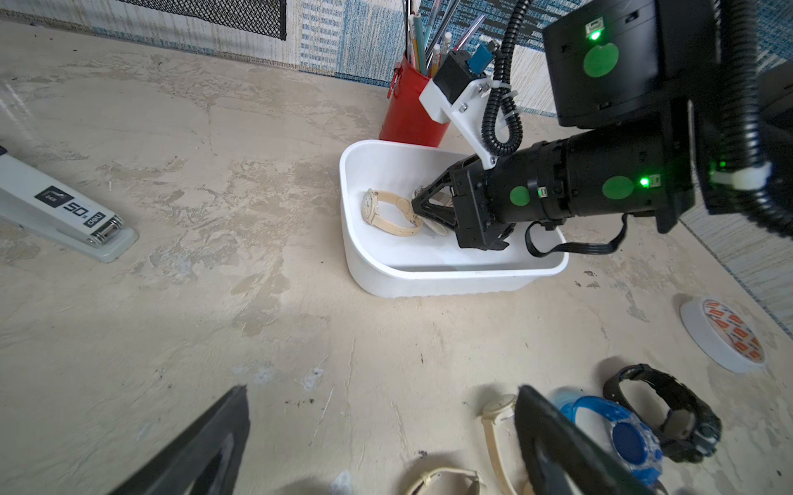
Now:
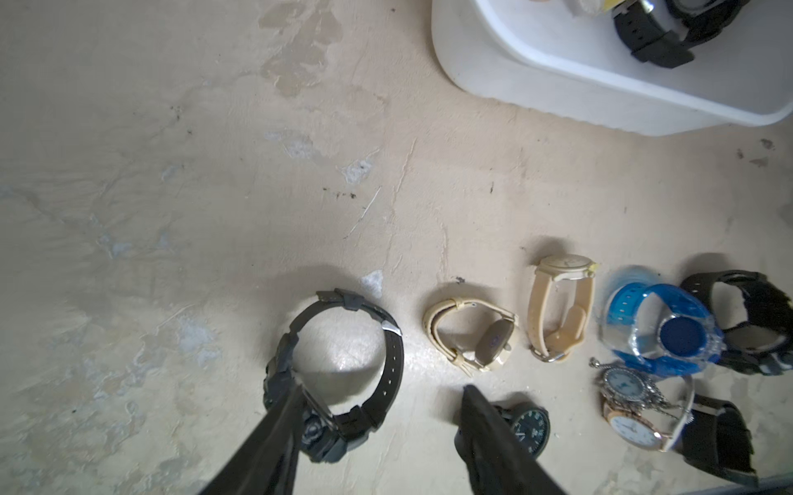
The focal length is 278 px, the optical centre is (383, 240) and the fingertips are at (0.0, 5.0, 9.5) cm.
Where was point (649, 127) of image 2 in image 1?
[506, 286]
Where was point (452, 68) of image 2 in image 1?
[367, 286]
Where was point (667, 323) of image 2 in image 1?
[614, 435]
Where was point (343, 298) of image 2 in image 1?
out of view
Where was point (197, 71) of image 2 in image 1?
[181, 336]
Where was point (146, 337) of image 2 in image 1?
out of view
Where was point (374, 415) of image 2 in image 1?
out of view
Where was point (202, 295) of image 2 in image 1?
out of view
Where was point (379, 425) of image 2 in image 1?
out of view
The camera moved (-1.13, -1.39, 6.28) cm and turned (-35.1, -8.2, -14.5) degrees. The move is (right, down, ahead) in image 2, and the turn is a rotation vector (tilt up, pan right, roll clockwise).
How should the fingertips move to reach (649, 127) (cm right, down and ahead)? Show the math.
Same point in image 1: (506, 286)
Lens distortion: small
Corrected for the turn = (506, 286) rotated by (35.1, 8.2, 14.5) degrees = (572, 146)
Parallax in x = 572 - 649 = -77 px
Pixels from centre = 572 - 383 = 189 px
Depth = (focal length * move right - pixels from centre * move ahead) / parallax = (278 * (-1.13) - 189 * 6.28) / (-77) = (-314.14 - 1186.92) / (-77) = -1501.06 / (-77) = 19.5 cm
Right of the camera ~ 18.8 cm
Down from the camera ~ -7.5 cm
Offset = (right, down, depth) - fingertips = (18.8, -7.5, 19.5) - (0.0, 5.0, 9.5) = (18.8, -12.5, 10.0) cm
Between the fingers? no
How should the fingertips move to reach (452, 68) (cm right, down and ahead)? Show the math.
Same point in image 1: (367, 286)
Lens distortion: small, but non-square pixels can throw off triangulation
Depth ~ 16.9 cm
Right of the camera ~ 4.2 cm
Down from the camera ~ -9.8 cm
Offset = (right, down, depth) - fingertips = (4.2, -9.8, 16.9) - (0.0, 5.0, 9.5) = (4.2, -14.8, 7.4) cm
Between the fingers? no
